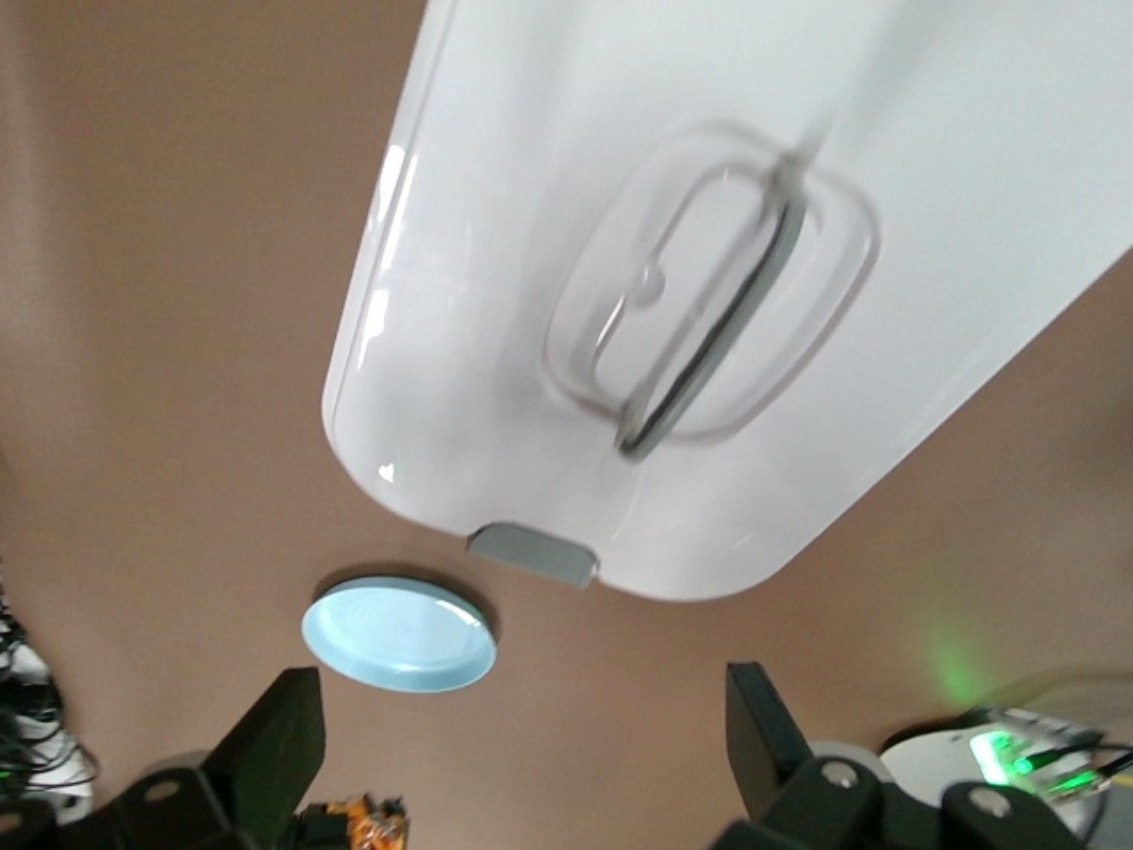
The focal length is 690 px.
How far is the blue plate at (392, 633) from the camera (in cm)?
67.9
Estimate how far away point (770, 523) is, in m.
0.318
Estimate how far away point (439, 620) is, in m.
0.647
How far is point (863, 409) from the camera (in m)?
0.274
